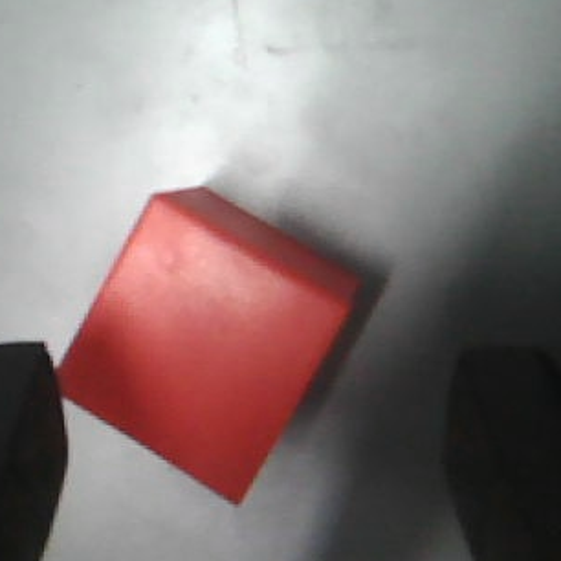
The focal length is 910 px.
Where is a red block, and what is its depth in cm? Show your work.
Location: (211, 327)
Opposite edges: (106, 279), (303, 393)
Span in pixels = √((303 − 106)² + (393 − 279)²) = 228 px
Real span ≈ 3.4 cm
Distance = focal length × real span / span in pixels = 910 × 3.4 / 228 = 13.6 cm
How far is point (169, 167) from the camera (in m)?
0.172
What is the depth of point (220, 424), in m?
0.132
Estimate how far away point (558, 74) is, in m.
0.164
